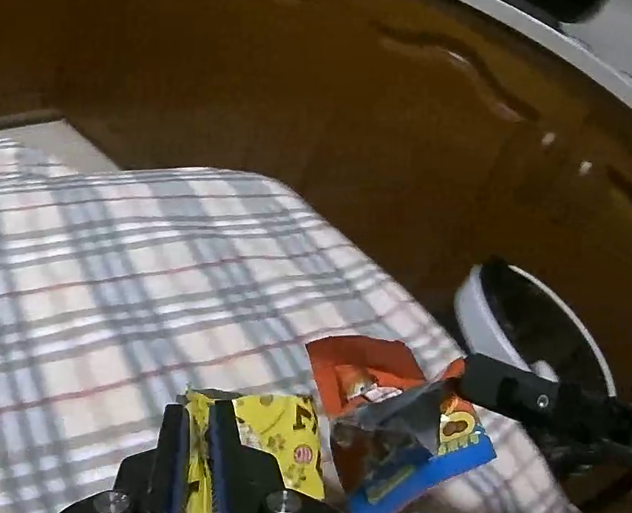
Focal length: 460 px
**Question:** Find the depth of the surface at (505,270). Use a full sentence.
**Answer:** The depth of the surface at (505,270) is 46.3 centimeters.

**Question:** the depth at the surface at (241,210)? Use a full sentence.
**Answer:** The z-distance from the camera to the surface at (241,210) is 37.8 centimeters.

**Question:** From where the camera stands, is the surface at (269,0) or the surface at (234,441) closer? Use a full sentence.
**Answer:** Between the surface at (269,0) and the surface at (234,441), the one closer to the camera is the surface at (234,441).

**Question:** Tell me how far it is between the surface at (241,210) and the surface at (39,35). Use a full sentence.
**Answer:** The segment joining the surface at (241,210) and the surface at (39,35) has a length of 122.7 centimeters.

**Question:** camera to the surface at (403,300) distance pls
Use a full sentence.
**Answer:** From the lens, the surface at (403,300) is about 35.7 centimeters away.

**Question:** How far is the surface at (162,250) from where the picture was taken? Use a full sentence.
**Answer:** The surface at (162,250) sits 30.0 centimeters from the camera.

